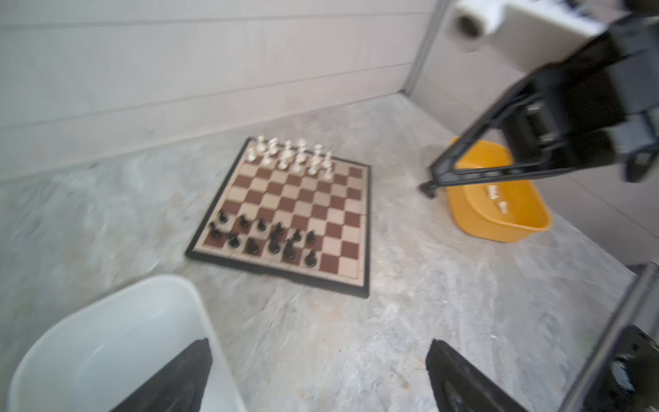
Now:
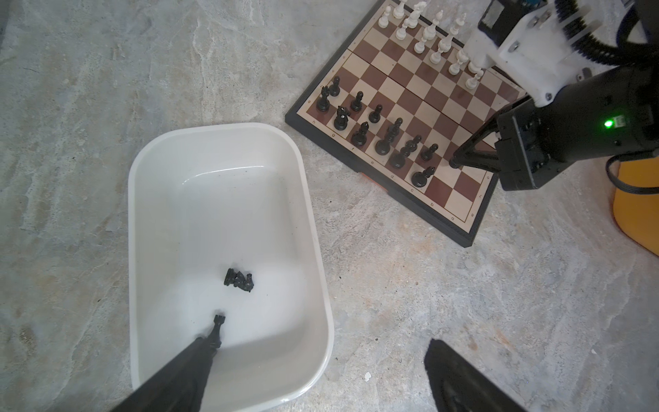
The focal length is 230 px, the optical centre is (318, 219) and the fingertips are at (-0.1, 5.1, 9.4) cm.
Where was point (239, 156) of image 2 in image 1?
[141, 312]
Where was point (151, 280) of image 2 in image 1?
out of view
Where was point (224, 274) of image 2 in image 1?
out of view
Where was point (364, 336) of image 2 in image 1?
out of view
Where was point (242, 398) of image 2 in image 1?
out of view
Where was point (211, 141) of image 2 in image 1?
[106, 314]
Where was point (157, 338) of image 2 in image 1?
out of view
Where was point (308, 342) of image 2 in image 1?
out of view
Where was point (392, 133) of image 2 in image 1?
[277, 234]
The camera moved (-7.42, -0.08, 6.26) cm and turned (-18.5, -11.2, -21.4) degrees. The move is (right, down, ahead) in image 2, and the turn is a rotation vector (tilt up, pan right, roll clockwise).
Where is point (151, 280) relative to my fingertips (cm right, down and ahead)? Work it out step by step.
Same point in image 1: out of view, so can't triangulate
Estimated depth: about 21.2 cm
Right of the camera: about -15.3 cm
Down from the camera: about 5.2 cm
From the fingertips = (right, down, depth) - fingertips = (-15.3, 5.2, 21.2) - (-0.1, 5.1, 9.4) = (-15.2, 0.1, 11.8) cm
Between the fingers? no
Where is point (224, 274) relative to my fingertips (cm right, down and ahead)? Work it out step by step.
Same point in image 1: out of view, so can't triangulate
Estimated depth: about 26.1 cm
Right of the camera: about -10.6 cm
Down from the camera: about 5.8 cm
From the fingertips = (right, down, depth) - fingertips = (-10.6, 5.8, 26.1) - (-0.1, 5.1, 9.4) = (-10.5, 0.7, 16.7) cm
Between the fingers? no
